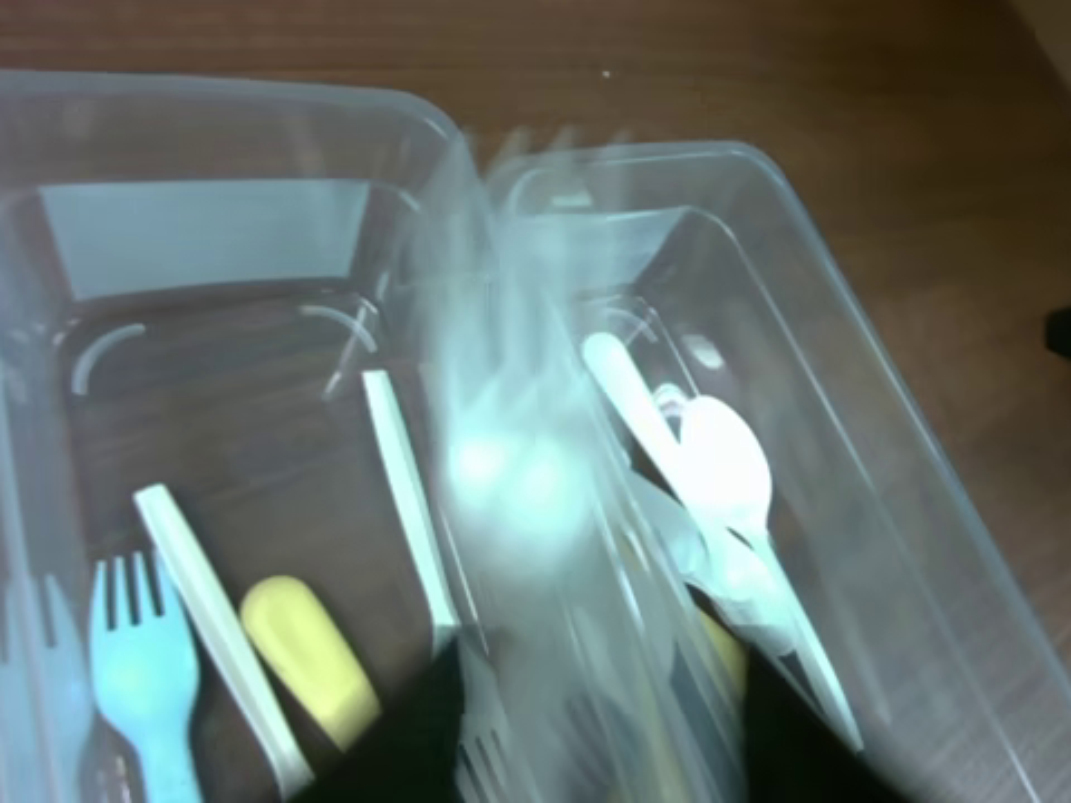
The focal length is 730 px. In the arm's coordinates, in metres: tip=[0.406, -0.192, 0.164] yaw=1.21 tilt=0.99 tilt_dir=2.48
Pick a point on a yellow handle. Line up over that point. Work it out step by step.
Yellow handle: at (291, 632)
Spot straight below the gripper: (380, 722)
Gap right in the picture ≈ -0.033 m
Gap up in the picture ≈ 0.025 m
Picture right, in the arm's axes = (cos(yaw), sin(yaw)) = (cos(1.21), sin(1.21)) = (0.353, 0.936)
Picture up, in the arm's axes = (-sin(yaw), cos(yaw)) = (-0.936, 0.353)
Move = gap right · picture right + gap up · picture up = -0.033 · (0.353, 0.936) + 0.025 · (-0.936, 0.353) = (-0.035, -0.022) m
Target = tip + move = (0.406, -0.192) + (-0.035, -0.022) = (0.371, -0.214) m
Distance to move = √((-0.035)² + (-0.022)²) = 0.041 m
Lined up before moving (within 0.02 m)? 0.041 ≥ 0.02, so no
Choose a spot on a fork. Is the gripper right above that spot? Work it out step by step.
Fork: at (143, 650)
Spot straight below the gripper: (380, 722)
Gap right in the picture ≈ -0.073 m
Gap up in the picture ≈ 0.017 m
Picture right, in the arm's axes = (cos(yaw), sin(yaw)) = (cos(1.21), sin(1.21)) = (0.353, 0.936)
Picture up, in the arm's axes = (-sin(yaw), cos(yaw)) = (-0.936, 0.353)
Move = gap right · picture right + gap up · picture up = -0.073 · (0.353, 0.936) + 0.017 · (-0.936, 0.353) = (-0.042, -0.062) m
Target = tip + move = (0.406, -0.192) + (-0.042, -0.062) = (0.364, -0.254) m
Distance to move = √((-0.042)² + (-0.062)²) = 0.075 m
Lined up (within 0.02 m)? 0.075 ≥ 0.02, so no
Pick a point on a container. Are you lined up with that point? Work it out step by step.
Container: at (699, 268)
Spot straight below the gripper: (380, 722)
Gap right in the picture ≈ 0.106 m
Gap up in the picture ≈ 0.191 m
Picture right, in the arm's axes = (cos(yaw), sin(yaw)) = (cos(1.21), sin(1.21)) = (0.353, 0.936)
Picture up, in the arm's axes = (-sin(yaw), cos(yaw)) = (-0.936, 0.353)
Move = gap right · picture right + gap up · picture up = 0.106 · (0.353, 0.936) + 0.191 · (-0.936, 0.353) = (-0.141, 0.167) m
Target = tip + move = (0.406, -0.192) + (-0.141, 0.167) = (0.265, -0.025) m
Distance to move = √((-0.141)² + 0.167²) = 0.219 m
Lined up (within 0.02 m)? 0.219 ≥ 0.02, so no
